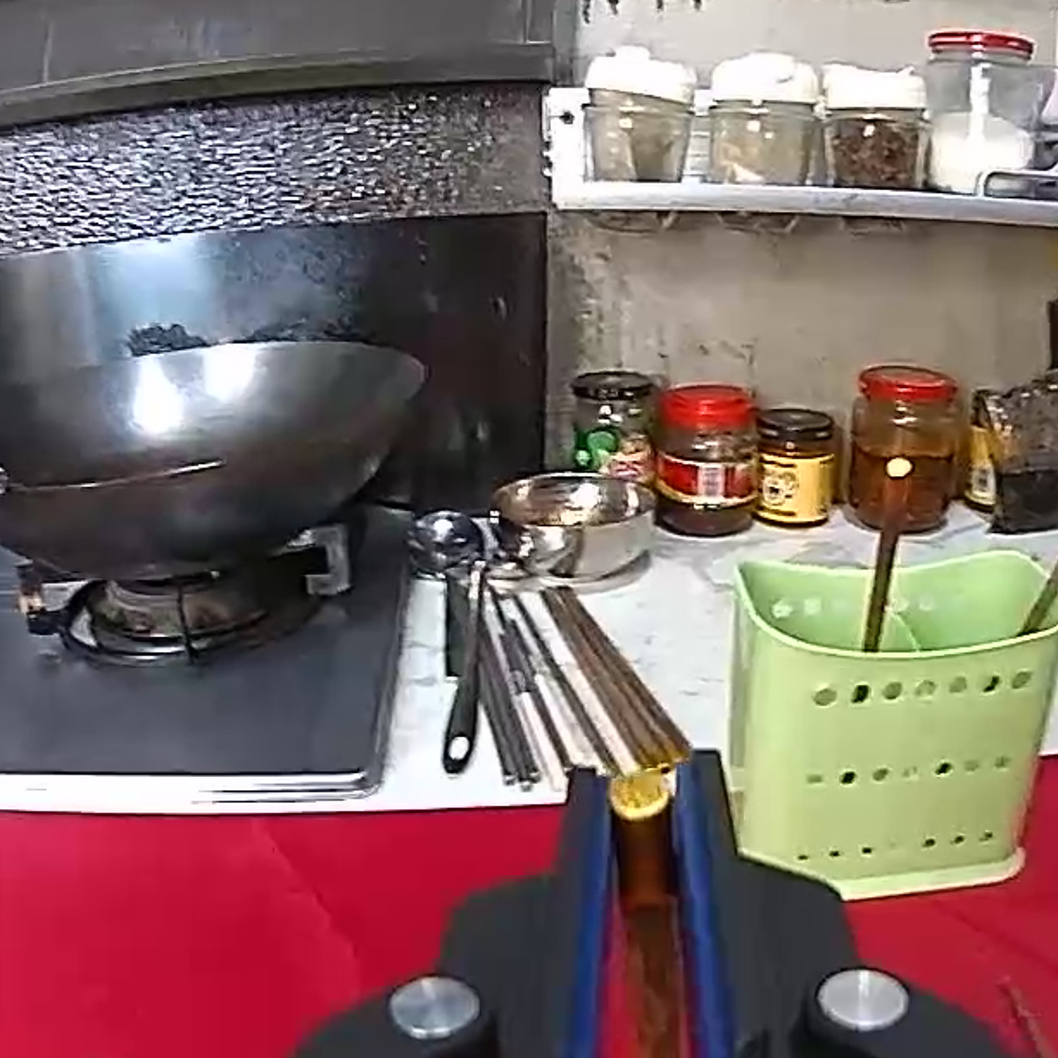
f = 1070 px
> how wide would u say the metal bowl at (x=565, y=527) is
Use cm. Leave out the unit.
11.5
